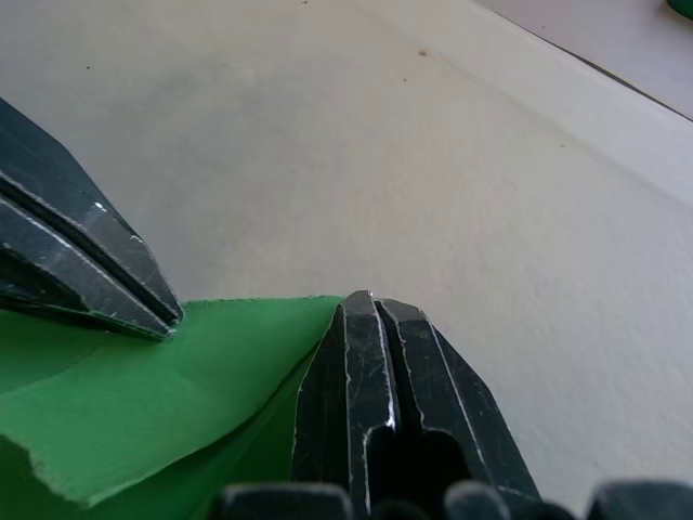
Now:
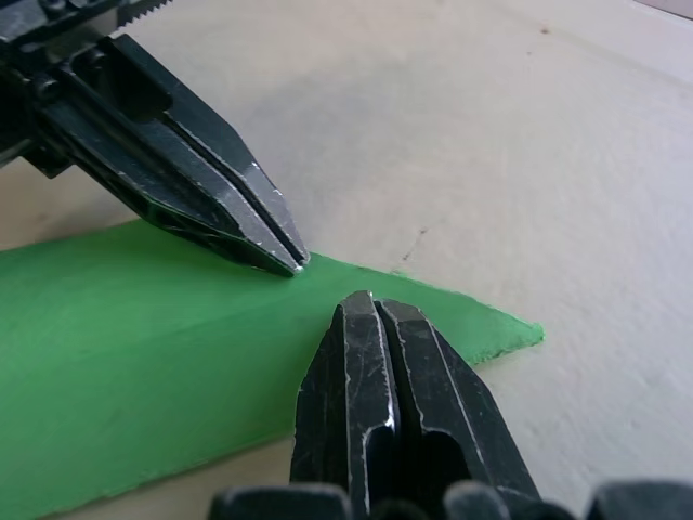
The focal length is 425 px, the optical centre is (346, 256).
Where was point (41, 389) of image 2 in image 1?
out of view
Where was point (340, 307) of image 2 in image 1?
on the gripper
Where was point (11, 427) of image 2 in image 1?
out of view
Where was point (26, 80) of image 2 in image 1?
out of view
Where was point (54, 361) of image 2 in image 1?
out of view
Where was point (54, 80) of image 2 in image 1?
out of view
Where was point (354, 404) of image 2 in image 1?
on the gripper
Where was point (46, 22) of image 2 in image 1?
out of view
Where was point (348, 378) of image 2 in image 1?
on the gripper
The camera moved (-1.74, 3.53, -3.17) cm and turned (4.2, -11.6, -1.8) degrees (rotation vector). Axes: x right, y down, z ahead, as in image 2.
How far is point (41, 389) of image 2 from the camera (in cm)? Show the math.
Same point in image 1: out of view, so can't triangulate
Estimated depth ≈ 9.7 cm
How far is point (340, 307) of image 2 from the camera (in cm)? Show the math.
Same point in image 1: it moves with the camera, so can't triangulate
Estimated depth ≈ 8.6 cm
